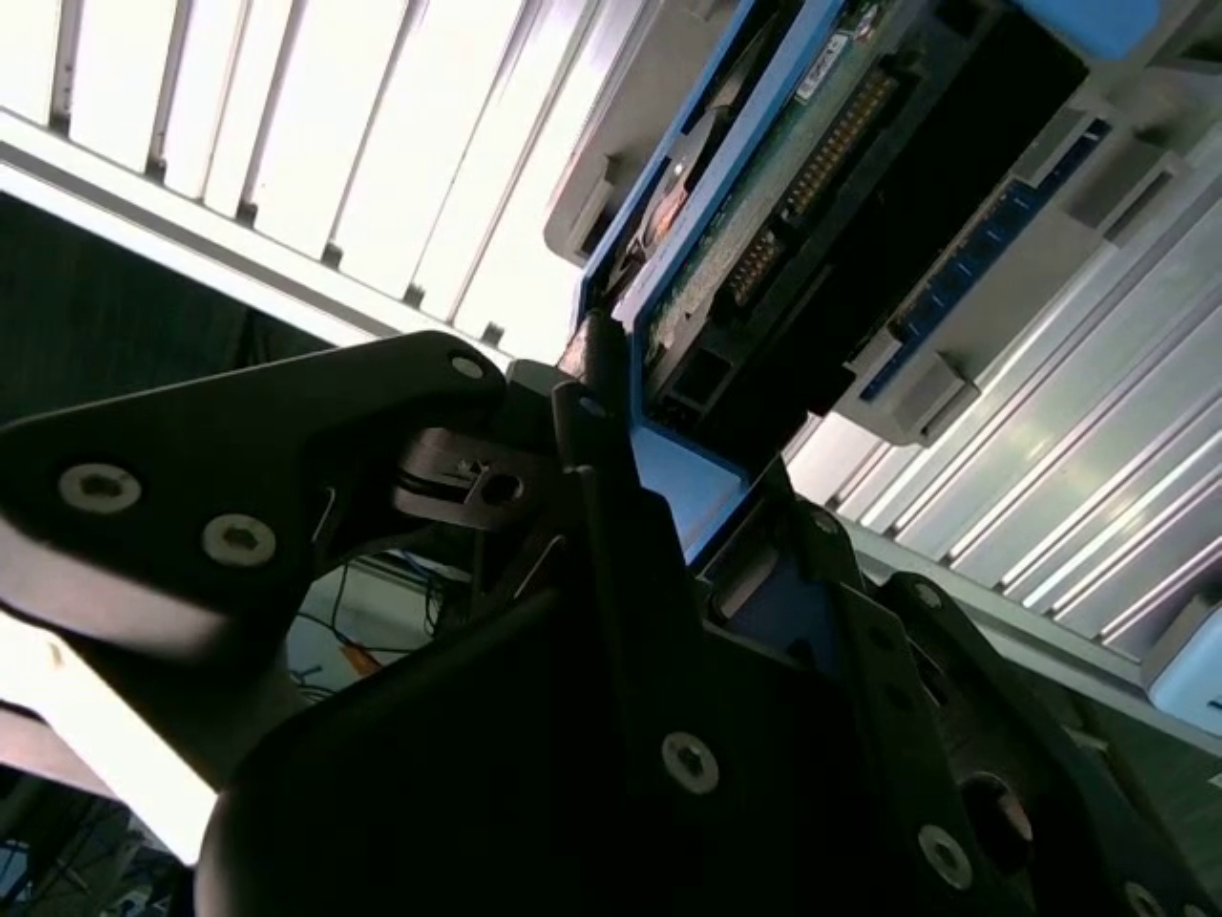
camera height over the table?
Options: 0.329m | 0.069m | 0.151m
0.329m
